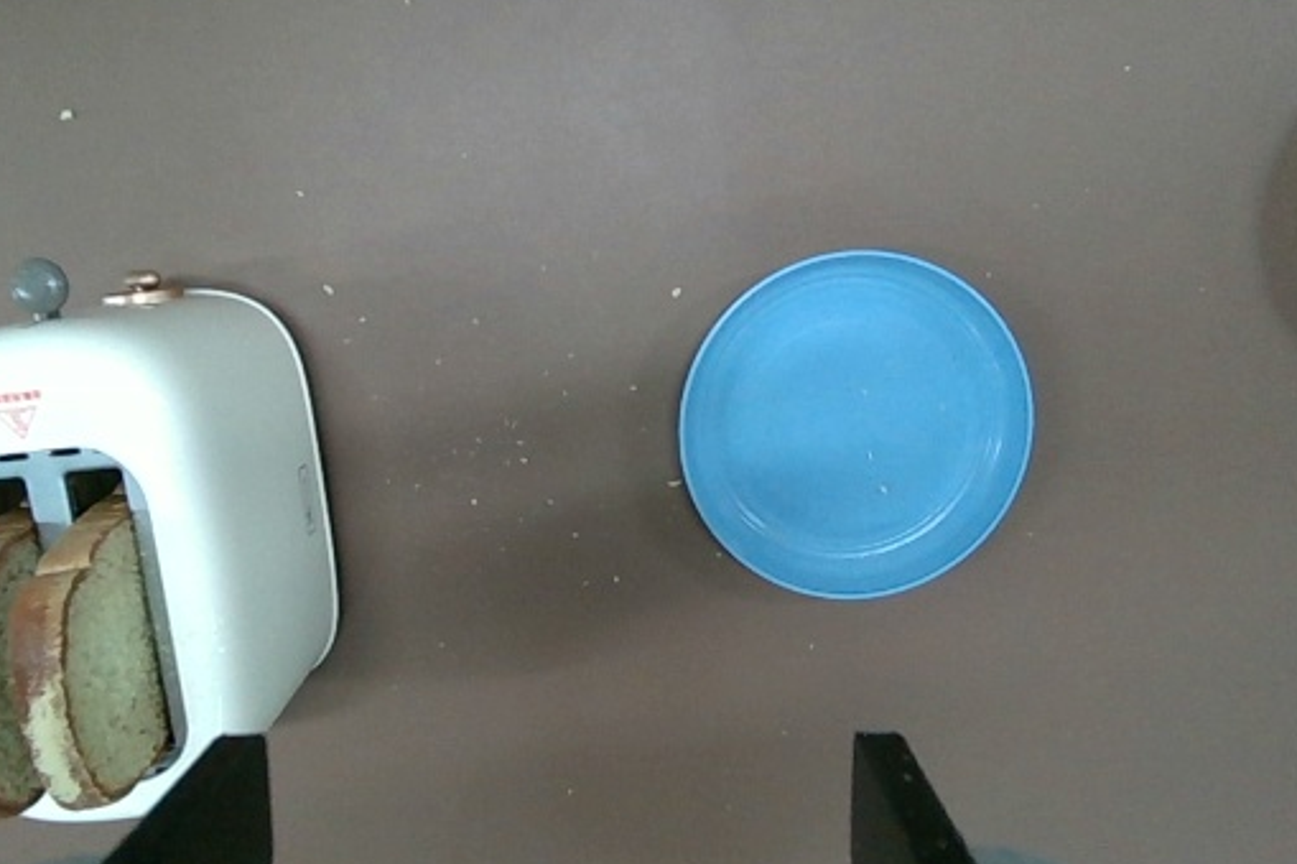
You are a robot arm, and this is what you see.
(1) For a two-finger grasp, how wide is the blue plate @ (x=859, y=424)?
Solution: Roughly 20.1 cm.
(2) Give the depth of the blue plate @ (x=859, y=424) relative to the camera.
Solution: Roughly 56.7 cm.
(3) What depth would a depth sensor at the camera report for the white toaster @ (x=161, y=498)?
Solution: Roughly 41.0 cm.
